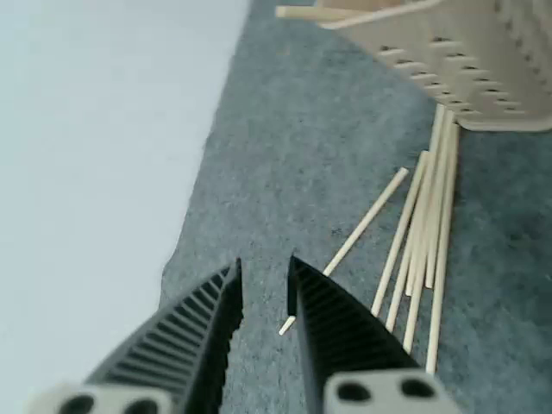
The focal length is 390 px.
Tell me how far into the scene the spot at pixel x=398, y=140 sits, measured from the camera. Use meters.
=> about 0.311 meters
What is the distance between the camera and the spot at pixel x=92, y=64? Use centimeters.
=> about 47.4 centimeters
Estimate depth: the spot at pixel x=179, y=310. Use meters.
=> about 0.102 meters
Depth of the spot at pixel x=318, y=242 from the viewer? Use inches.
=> about 13.2 inches
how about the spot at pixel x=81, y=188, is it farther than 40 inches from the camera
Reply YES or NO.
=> NO
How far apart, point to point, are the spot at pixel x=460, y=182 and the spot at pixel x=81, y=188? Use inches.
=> about 16.8 inches
